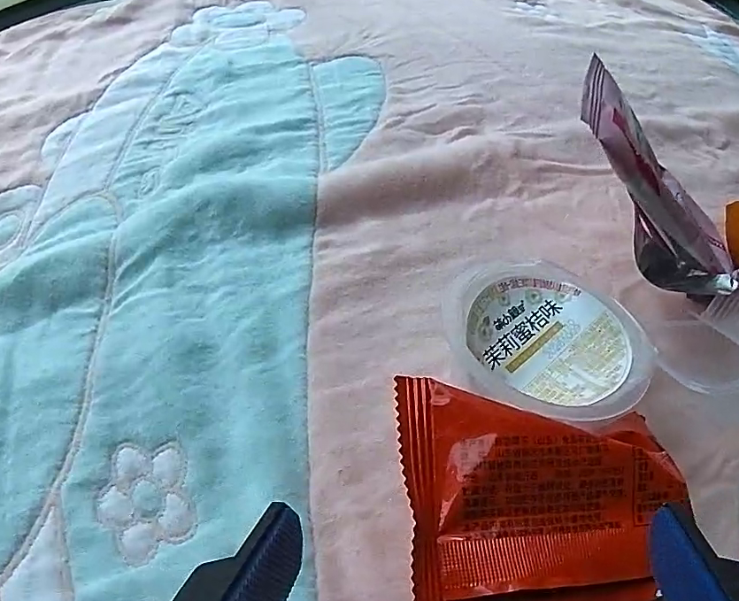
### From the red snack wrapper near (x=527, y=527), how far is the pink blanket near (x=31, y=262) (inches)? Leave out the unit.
9.0

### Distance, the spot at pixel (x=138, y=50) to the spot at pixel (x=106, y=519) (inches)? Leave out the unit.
12.7

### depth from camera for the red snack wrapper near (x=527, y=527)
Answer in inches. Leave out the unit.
4.9

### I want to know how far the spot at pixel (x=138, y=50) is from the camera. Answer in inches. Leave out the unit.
13.4

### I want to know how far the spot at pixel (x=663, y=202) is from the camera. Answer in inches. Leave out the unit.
7.0

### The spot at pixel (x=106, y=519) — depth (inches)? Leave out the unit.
6.0

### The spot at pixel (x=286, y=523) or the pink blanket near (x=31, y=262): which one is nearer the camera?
spot at pixel (x=286, y=523)

